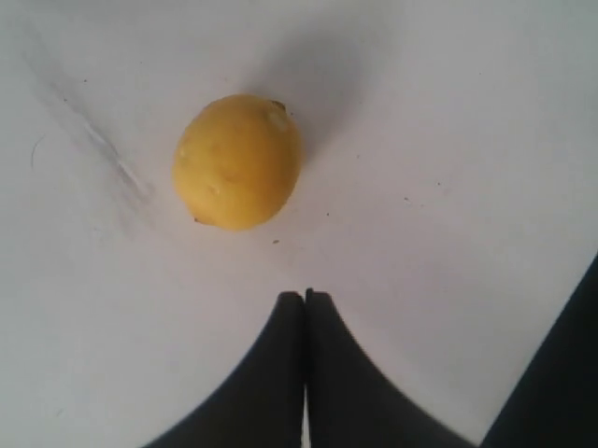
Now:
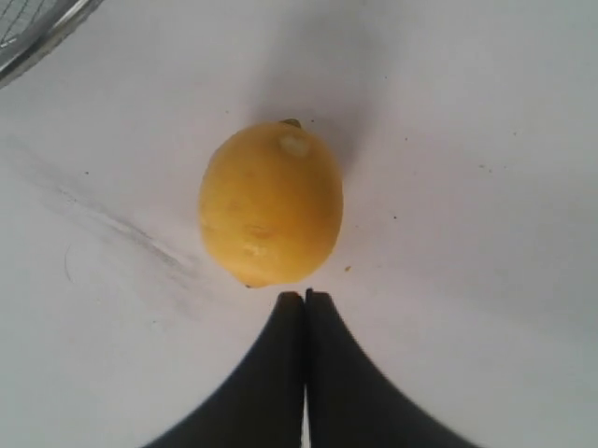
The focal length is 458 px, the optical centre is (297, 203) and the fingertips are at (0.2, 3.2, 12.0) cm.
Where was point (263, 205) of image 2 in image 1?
[239, 156]
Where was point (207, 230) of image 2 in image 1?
[184, 160]
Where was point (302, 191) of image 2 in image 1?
[272, 157]
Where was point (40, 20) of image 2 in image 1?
out of view
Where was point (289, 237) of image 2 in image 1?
[249, 188]
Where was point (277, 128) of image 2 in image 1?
[268, 104]
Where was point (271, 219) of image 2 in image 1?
[240, 169]
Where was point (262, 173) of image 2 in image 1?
[246, 131]
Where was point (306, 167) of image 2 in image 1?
[282, 140]
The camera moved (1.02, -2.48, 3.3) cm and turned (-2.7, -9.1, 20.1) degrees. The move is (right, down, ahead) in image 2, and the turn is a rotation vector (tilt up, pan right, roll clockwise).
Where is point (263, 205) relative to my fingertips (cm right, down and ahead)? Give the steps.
Same point in image 1: (239, 156)
Lens distortion: small
Corrected for the turn = (239, 156) rotated by (2.7, 9.1, -20.1) degrees = (294, 145)
Shift in y = 145 - 205 = -60 px
Pixels from centre = 145 - 203 = -58 px
Depth = (focal length · move down - pixels from centre · move ahead) / shift = (458 · (-2.48) - (-58) · 3.3) / (-60) = (-1135.84 - (-191.4)) / (-60) = -944.44 / (-60) = 15.7 cm
Right of the camera = (x - centre x) · depth / focal length = (263 - 297) · 15.7 / 458 = -1.2 cm
Down from the camera = (y - centre y) · depth / focal length = (205 - 203) · 15.7 / 458 = 0.1 cm
Offset = (right, down, depth) - fingertips = (-1.2, 0.1, 15.7) - (0.2, 3.2, 12.0) = (-1.4, -3.1, 3.7) cm
Between the fingers? no
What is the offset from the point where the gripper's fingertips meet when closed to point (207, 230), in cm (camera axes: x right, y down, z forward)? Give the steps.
Same point in image 1: (184, 160)
Lens distortion: small
Corrected for the turn = (184, 160) rotated by (2.7, 9.1, -20.1) degrees = (246, 168)
Shift in y = 168 - 230 = -62 px
Pixels from centre = 168 - 203 = -35 px
Depth = (focal length · move down - pixels from centre · move ahead) / shift = (458 · (-2.48) - (-35) · 3.3) / (-62) = (-1135.84 - (-115.5)) / (-62) = -1020.34 / (-62) = 16.5 cm
Right of the camera = (x - centre x) · depth / focal length = (207 - 297) · 16.5 / 458 = -3.2 cm
Down from the camera = (y - centre y) · depth / focal length = (230 - 203) · 16.5 / 458 = 1.0 cm
Offset = (right, down, depth) - fingertips = (-3.2, 1.0, 16.5) - (0.2, 3.2, 12.0) = (-3.4, -2.2, 4.5) cm
Between the fingers? no
